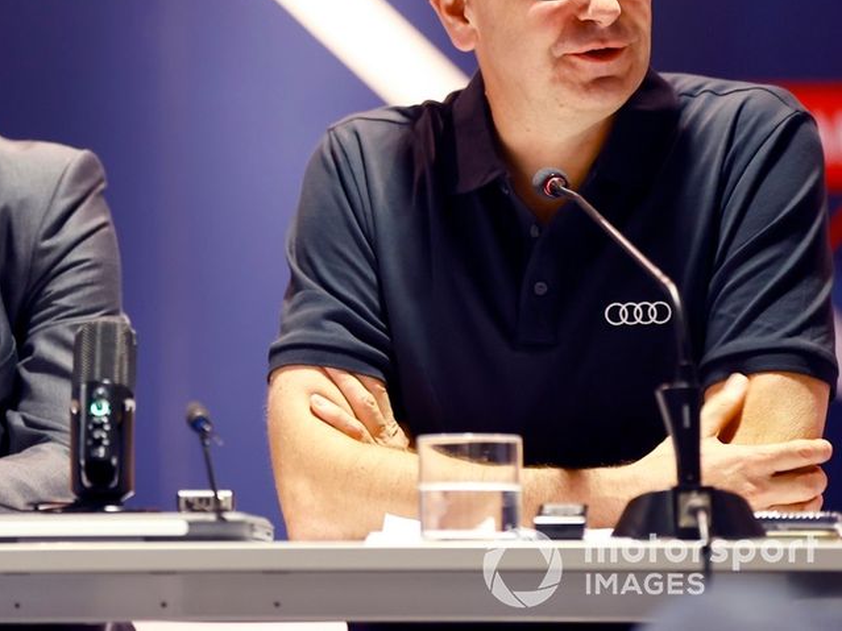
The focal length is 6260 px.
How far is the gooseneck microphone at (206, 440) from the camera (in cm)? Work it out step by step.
Opposite edges: (191, 402), (223, 513)
True size parallel to the image plane ≈ 8.9 cm
Apparent size = √((223 - 191)² + (513 - 402)²) = 116 px
Distance from the camera = focal length · true size / apparent size = 6260 · 8.9 / 116 = 480.3 cm
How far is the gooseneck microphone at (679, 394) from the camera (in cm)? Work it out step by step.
Opposite edges: (564, 176), (646, 540)
True size parallel to the image plane ≈ 27.9 cm
Apparent size = √((646 - 564)² + (540 - 176)²) = 373 px
Distance from the camera = focal length · true size / apparent size = 6260 · 27.9 / 373 = 468.2 cm
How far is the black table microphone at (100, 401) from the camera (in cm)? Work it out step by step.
Opposite edges: (105, 317), (101, 510)
True size parallel to the image plane ≈ 14.9 cm
Apparent size = √((105 - 101)² + (510 - 317)²) = 193 px
Distance from the camera = focal length · true size / apparent size = 6260 · 14.9 / 193 = 483.3 cm
